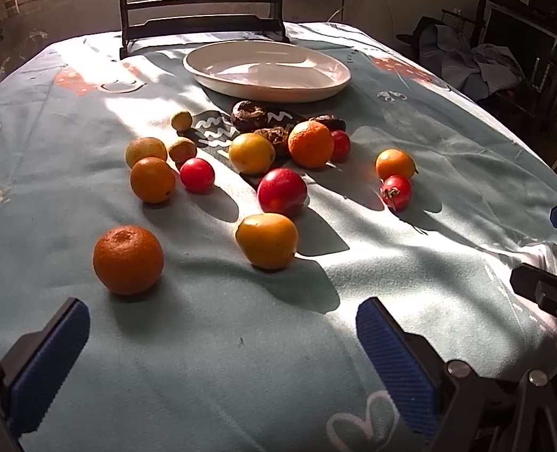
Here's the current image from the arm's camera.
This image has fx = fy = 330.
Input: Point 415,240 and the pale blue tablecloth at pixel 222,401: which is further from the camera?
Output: point 415,240
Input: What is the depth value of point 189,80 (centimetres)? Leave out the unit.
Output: 44.3
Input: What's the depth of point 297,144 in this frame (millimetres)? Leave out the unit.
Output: 303
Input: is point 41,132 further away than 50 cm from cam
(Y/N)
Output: N
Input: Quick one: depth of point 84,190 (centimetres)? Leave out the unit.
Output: 26.1
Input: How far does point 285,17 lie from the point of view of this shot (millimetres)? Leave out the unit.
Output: 1146
